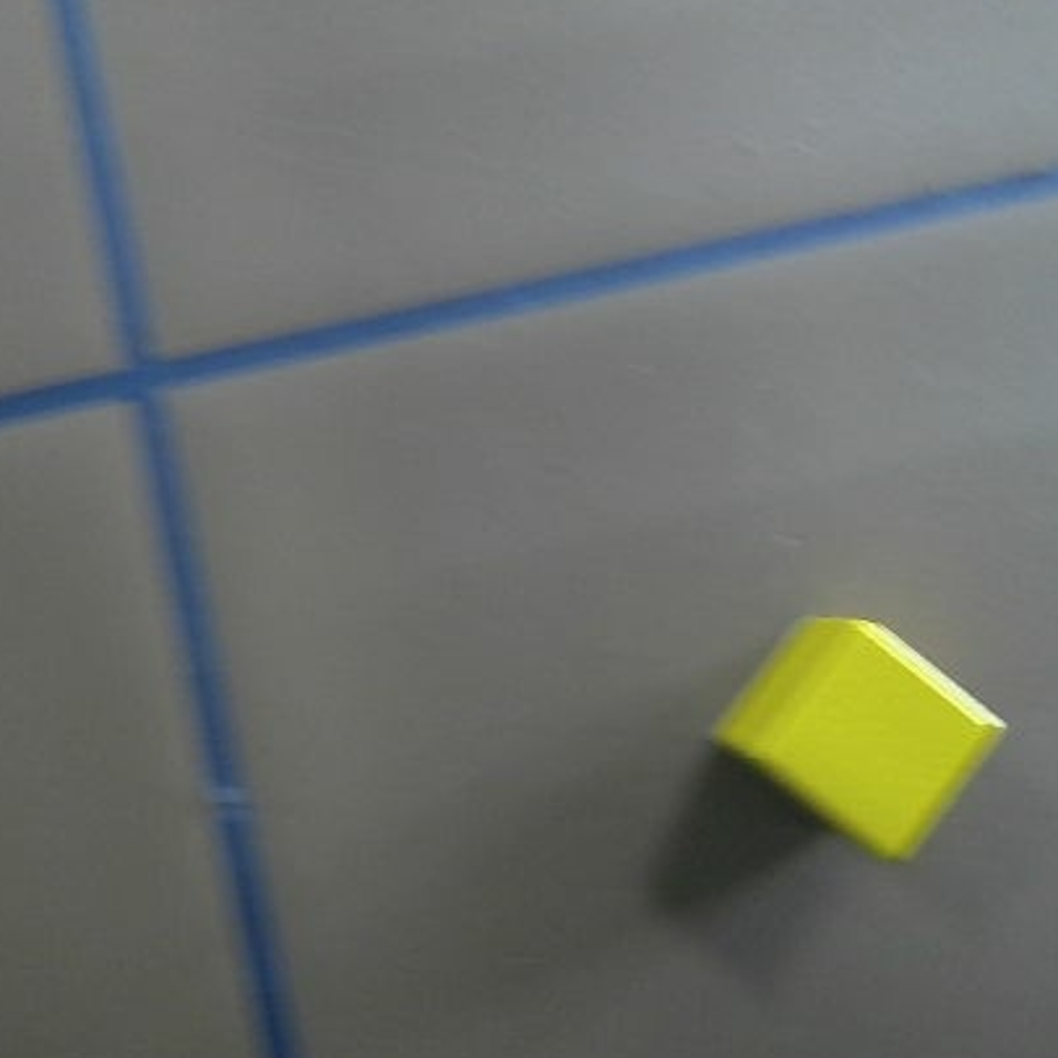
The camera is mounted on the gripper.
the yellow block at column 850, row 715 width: 2.7 inches
